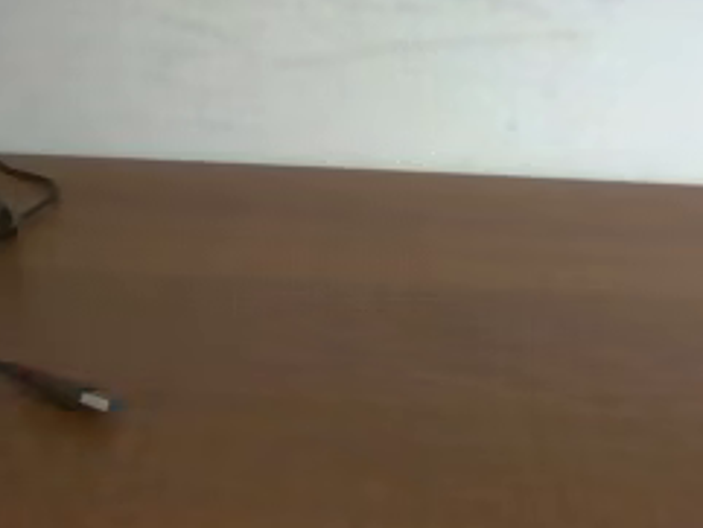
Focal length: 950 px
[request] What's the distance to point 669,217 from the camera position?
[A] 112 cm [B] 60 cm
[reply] B
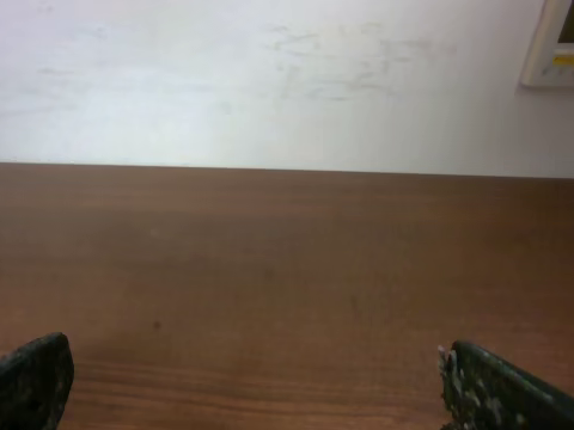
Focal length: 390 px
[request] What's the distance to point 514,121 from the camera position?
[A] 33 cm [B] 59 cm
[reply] B
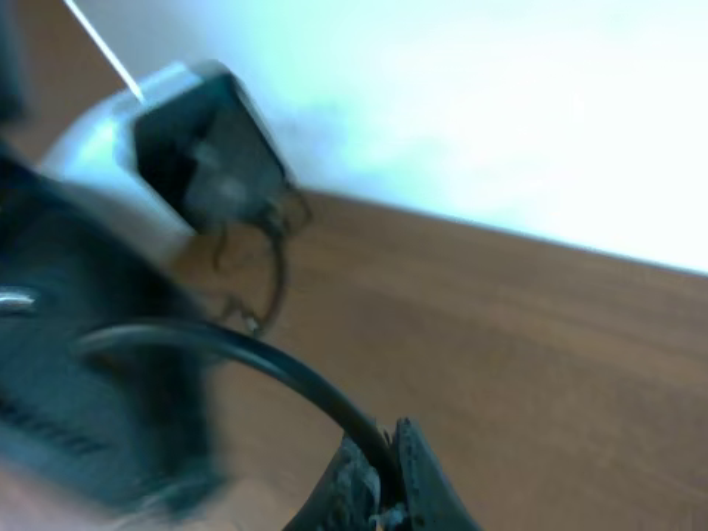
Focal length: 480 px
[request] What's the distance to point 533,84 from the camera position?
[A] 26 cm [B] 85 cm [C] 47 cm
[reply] C
